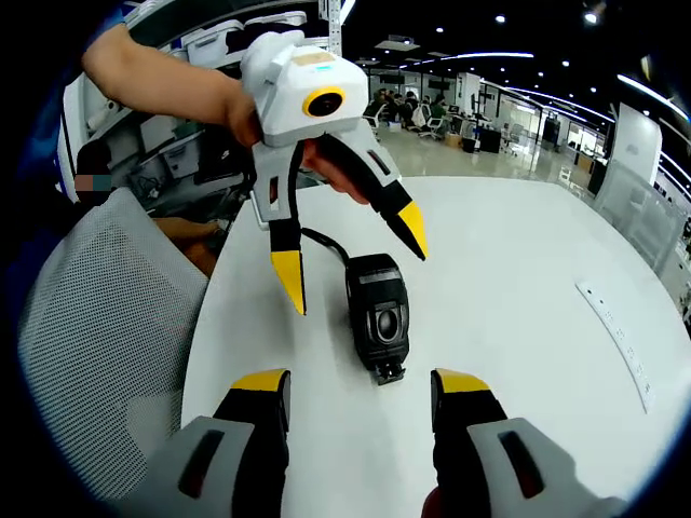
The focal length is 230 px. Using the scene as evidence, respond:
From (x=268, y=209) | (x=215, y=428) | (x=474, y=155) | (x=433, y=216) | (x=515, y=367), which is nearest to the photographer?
(x=215, y=428)

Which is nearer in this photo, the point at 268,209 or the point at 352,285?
the point at 268,209

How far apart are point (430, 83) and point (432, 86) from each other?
0.354ft

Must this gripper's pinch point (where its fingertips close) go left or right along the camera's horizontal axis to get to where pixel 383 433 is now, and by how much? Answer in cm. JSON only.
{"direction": "right", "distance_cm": 2.1}

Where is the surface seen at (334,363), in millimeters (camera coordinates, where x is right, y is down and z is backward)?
(-18, 93, -203)

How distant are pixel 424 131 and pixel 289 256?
5554mm

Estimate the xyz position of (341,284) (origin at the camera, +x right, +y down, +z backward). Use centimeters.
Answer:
(-1.5, 2.4, -28.1)

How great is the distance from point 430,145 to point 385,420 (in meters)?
4.916

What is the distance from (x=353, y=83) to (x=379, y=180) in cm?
7.5

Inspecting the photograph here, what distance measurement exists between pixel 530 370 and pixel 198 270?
461 mm

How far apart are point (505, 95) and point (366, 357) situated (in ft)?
21.400

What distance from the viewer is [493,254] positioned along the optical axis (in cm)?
31.2

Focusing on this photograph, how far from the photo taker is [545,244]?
1.080 ft

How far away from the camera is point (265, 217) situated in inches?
6.17

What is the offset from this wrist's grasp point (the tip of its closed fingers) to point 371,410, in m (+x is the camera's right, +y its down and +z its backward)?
(0.012, 0.063, -0.041)

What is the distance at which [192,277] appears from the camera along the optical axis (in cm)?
27.9

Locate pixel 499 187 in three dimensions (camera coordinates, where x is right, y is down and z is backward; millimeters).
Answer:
(408, -218, -523)

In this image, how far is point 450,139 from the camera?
153.11 inches

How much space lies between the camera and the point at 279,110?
0.356 feet

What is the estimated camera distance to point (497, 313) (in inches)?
9.09

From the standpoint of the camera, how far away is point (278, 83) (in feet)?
0.312

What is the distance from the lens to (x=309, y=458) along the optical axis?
134mm

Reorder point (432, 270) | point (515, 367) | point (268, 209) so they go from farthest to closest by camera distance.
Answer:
point (432, 270) > point (515, 367) > point (268, 209)

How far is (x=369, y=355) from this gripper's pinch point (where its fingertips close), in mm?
58

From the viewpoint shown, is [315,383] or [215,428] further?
[315,383]

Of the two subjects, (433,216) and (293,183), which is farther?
(433,216)

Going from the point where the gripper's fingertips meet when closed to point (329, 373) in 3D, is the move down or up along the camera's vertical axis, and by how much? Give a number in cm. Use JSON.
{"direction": "down", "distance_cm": 3.9}
